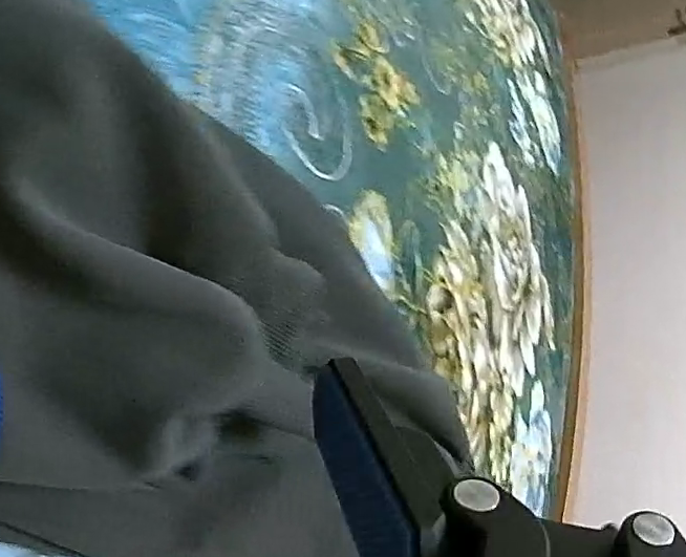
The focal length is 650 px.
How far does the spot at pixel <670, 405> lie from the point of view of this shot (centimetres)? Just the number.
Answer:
218.4
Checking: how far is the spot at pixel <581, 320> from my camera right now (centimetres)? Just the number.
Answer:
117.4
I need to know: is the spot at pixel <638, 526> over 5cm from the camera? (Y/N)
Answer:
Y
